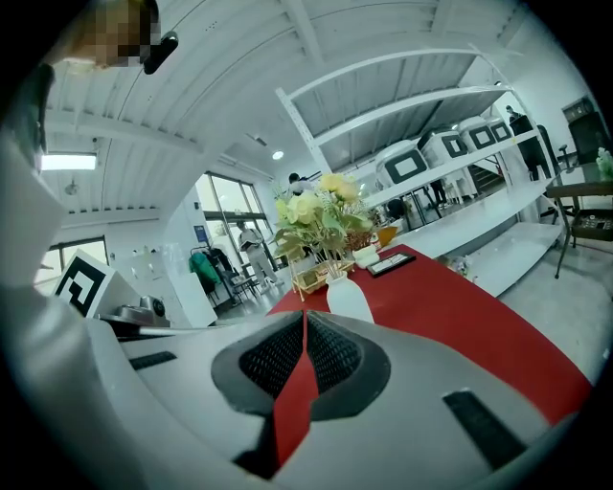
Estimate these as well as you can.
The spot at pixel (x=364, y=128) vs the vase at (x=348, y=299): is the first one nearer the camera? No
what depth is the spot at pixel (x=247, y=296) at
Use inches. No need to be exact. About 128 in.
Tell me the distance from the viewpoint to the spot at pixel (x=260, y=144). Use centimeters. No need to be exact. Maybe 436 cm.
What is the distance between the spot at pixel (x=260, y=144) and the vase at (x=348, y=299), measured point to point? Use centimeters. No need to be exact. I get 571 cm.
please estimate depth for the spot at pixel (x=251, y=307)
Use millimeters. Somewhere near 2498 mm.
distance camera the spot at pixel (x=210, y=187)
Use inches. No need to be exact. The depth is 164 in.
